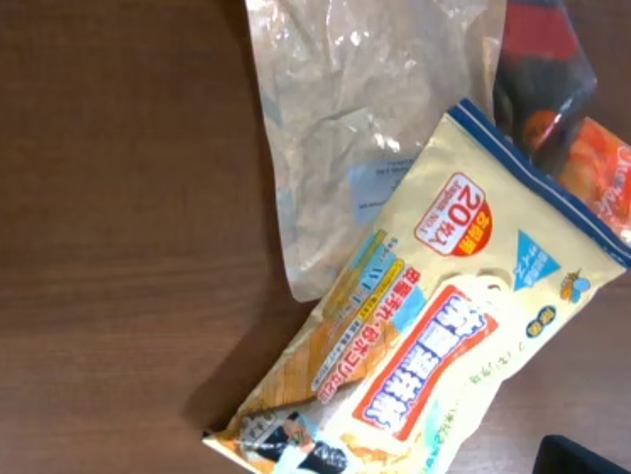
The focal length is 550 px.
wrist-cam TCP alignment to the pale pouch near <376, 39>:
Right by 2.3 inches, up by 2.2 inches
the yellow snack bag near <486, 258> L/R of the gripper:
Right
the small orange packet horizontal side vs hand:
Right
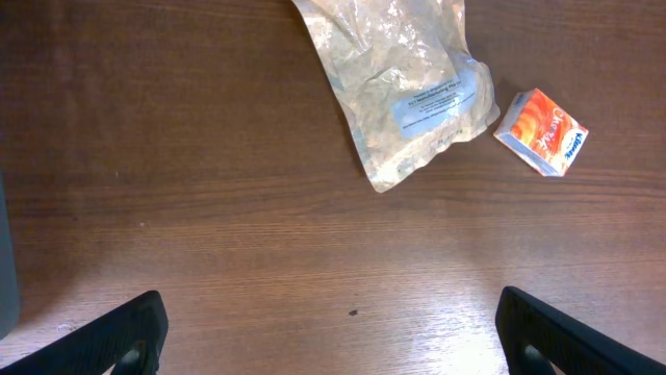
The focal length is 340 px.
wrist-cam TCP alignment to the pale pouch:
Right by 2.6 inches, up by 0.9 inches
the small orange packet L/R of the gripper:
Right
